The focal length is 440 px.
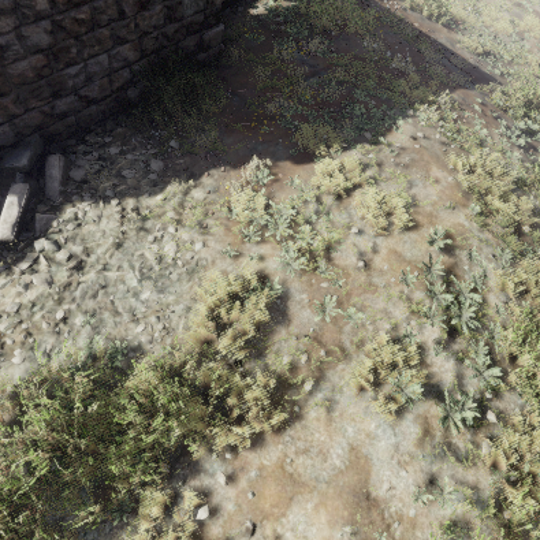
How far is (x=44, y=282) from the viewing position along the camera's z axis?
234 inches

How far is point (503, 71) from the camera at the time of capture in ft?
32.8

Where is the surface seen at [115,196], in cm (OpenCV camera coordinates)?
(-230, -115, 682)

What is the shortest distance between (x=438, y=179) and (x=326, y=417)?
3.76m

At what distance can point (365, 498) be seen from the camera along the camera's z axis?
14.3ft

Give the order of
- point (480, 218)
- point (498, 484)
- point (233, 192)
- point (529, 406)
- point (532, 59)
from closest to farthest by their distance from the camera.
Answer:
1. point (498, 484)
2. point (529, 406)
3. point (480, 218)
4. point (233, 192)
5. point (532, 59)

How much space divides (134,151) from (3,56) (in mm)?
2200

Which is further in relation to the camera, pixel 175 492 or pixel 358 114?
pixel 358 114

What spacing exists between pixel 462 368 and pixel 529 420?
80 centimetres

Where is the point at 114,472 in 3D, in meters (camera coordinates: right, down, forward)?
(-1.42, 1.85, 4.51)

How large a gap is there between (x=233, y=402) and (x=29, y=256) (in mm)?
3404

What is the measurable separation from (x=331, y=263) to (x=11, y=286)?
13.3 feet

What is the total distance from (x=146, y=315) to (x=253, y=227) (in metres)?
1.82

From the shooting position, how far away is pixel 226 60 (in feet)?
27.4

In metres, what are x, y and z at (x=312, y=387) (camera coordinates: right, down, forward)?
(0.50, 1.29, 5.06)

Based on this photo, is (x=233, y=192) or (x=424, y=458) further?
(x=233, y=192)

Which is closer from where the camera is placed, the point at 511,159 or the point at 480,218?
the point at 480,218

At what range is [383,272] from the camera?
221 inches

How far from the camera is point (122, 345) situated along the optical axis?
553 centimetres

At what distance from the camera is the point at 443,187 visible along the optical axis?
613 cm

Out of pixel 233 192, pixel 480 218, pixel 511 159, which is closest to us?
pixel 480 218

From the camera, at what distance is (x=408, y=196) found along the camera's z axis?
603 cm

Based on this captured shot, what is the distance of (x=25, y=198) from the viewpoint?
6.30 m
